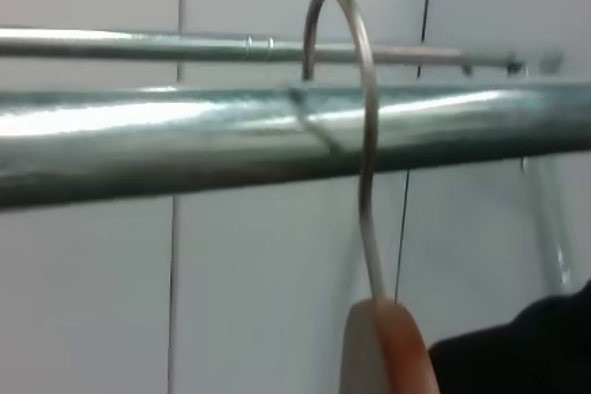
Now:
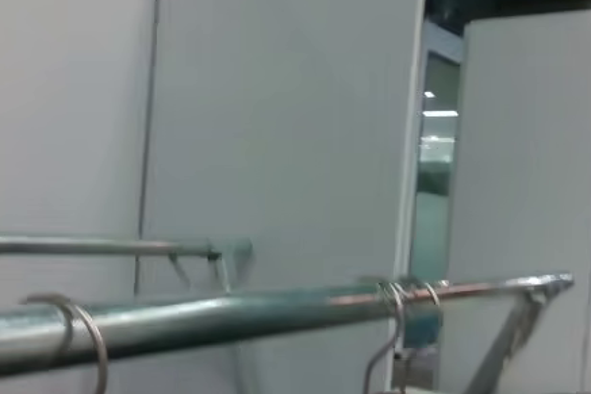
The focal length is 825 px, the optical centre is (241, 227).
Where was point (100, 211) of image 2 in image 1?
[380, 19]
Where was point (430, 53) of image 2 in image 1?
out of view
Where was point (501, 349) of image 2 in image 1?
out of view
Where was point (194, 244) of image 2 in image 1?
[492, 52]
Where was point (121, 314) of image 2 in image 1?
[481, 98]
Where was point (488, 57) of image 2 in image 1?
out of view
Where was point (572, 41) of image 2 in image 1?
out of view
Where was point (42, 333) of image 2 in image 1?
[385, 116]
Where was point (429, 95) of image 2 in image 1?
out of view
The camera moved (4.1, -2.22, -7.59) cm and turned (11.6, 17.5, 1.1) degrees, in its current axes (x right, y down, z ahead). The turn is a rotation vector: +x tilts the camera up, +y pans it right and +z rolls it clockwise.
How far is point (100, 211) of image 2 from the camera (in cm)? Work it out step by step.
In image 1: (380, 19)
Lens distortion: small
Corrected for the turn = (380, 19) rotated by (-11.6, -17.5, -1.1) degrees = (122, 192)
Disparity in x = 122 - 100 = 22 px
Pixels from centre = 122 - 241 = -119 px
Depth = (focal length * move right - pixels from centre * move ahead) / disparity = (825 * 4.1 - (-119) * (-7.59)) / 22 = (3382.5 - 903.21) / 22 = 2479.29 / 22 = 112.7 cm
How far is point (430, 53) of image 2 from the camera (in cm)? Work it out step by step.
In image 1: out of view, so can't triangulate
Estimated depth ≈ 593.2 cm
